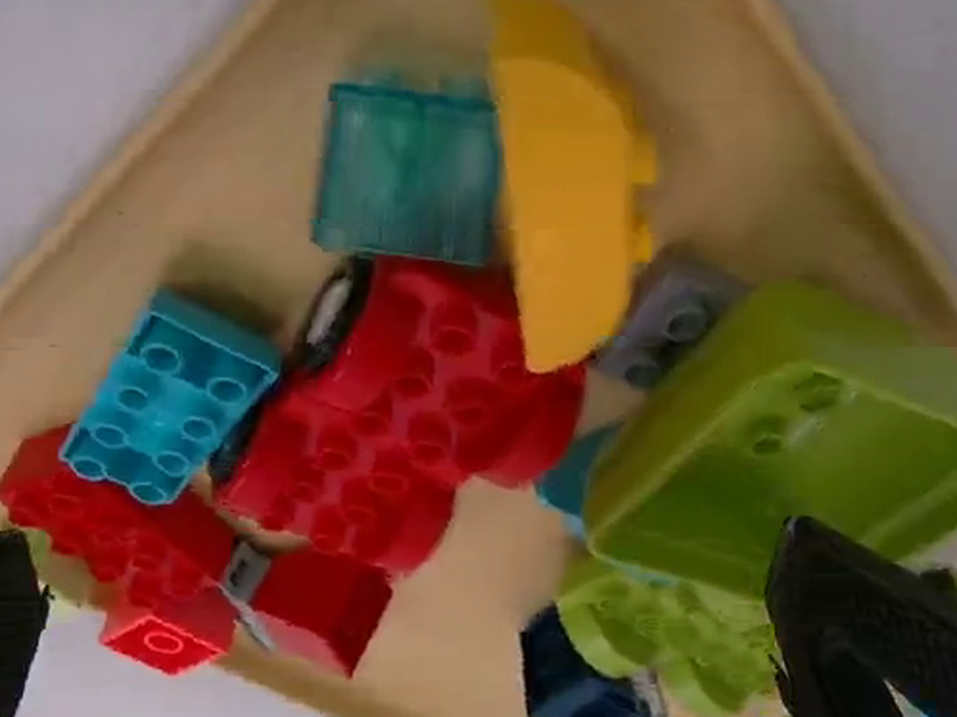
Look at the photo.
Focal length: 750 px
### After rotating the image 180 degrees, is the lime-green box-shaped block at [798, 439] on the right or left of the red wheeled block vehicle?
Left

### Tap the curved yellow block at [560, 192] on its side nearest the lime-green box-shaped block at [798, 439]. Does it scoot right or left as the camera sees it?
Left

### Is it wrong to say the light-blue studded brick at [169, 395] isn't to the right of the red wheeled block vehicle?
No

### In a top-bottom mirrored copy of this photo, which side shows the light-blue studded brick at [169, 395], right or left?
Left

### To drag the translucent teal block at [407, 173] away from the curved yellow block at [560, 192], should I pull it rightward in the picture?
No

